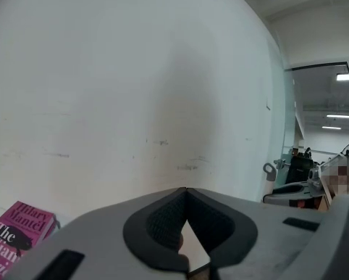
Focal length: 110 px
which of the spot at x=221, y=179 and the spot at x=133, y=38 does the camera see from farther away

Of the spot at x=221, y=179 and the spot at x=133, y=38, the more remote from the camera is the spot at x=221, y=179.

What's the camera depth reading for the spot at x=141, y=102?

The spot at x=141, y=102 has a depth from the camera of 0.290 m.

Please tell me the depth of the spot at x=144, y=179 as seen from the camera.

The spot at x=144, y=179 appears at a camera distance of 0.320 m.

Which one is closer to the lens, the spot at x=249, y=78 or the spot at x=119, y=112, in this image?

In this photo, of the spot at x=249, y=78 and the spot at x=119, y=112, the one closer to the camera is the spot at x=119, y=112.

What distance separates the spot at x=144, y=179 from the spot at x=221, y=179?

The vector from the spot at x=144, y=179 to the spot at x=221, y=179 has a length of 0.354 m.

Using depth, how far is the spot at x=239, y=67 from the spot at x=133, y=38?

A string stretched from the spot at x=239, y=67 to the spot at x=133, y=38 would measure 0.517 m.

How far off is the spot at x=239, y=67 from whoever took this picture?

Along the camera's viewing axis, the spot at x=239, y=67 is 0.449 m out.

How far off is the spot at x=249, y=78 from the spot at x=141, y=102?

The distance of the spot at x=141, y=102 from the spot at x=249, y=78 is about 0.620 m.

